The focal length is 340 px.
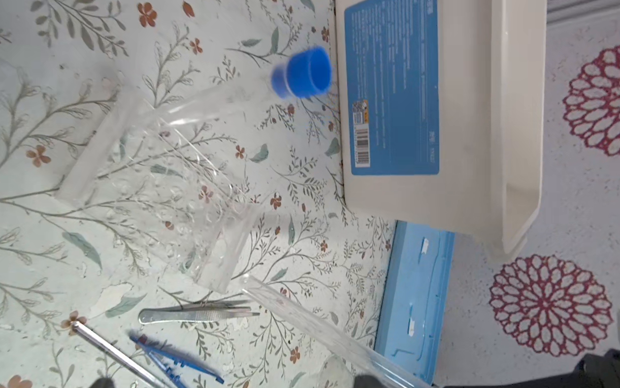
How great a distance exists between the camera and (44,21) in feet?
0.59

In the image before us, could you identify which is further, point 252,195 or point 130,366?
point 252,195

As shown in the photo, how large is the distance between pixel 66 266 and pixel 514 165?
21.59 inches

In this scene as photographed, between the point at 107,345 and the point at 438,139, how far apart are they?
1.128ft

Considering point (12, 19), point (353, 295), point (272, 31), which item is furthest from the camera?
point (353, 295)

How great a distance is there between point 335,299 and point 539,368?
0.51 m

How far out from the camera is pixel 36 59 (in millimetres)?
178

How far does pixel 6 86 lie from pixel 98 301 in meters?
0.14

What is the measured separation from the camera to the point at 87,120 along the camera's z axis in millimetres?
202

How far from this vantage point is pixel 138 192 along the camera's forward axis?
232 millimetres

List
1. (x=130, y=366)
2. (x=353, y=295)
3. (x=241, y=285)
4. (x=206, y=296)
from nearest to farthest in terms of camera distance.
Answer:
(x=130, y=366), (x=206, y=296), (x=241, y=285), (x=353, y=295)

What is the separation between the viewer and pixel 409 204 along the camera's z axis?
0.41 m

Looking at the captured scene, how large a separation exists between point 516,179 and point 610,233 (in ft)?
1.03

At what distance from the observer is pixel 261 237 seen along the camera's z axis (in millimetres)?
340

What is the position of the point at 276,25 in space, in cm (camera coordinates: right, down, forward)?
(-3.7, -16.0, 35.1)

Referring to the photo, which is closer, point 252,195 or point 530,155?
point 252,195

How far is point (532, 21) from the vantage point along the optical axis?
502 millimetres

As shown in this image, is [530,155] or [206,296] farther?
[530,155]

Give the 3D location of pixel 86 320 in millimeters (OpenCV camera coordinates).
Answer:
(-151, 80, 204)

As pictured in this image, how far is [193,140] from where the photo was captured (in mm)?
272

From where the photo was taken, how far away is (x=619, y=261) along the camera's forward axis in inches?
27.82

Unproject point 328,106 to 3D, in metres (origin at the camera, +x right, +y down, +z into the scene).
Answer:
(0.017, -0.100, 0.432)

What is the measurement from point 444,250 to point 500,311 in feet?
0.54
